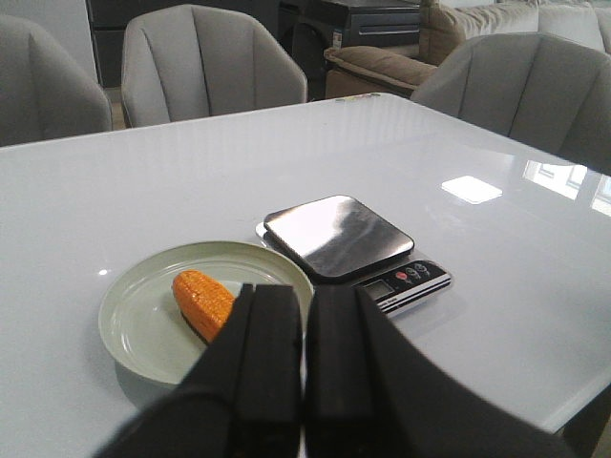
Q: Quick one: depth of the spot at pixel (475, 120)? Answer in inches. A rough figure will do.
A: About 47 in.
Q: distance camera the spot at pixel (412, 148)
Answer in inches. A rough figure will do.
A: Estimated at 35 in.
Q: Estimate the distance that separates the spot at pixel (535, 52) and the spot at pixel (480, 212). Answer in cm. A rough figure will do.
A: They're about 63 cm apart.
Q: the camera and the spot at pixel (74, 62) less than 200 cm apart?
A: Yes.
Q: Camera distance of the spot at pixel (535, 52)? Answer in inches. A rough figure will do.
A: The spot at pixel (535, 52) sits about 44 in away.
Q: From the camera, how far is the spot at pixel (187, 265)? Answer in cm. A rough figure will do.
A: 51 cm.
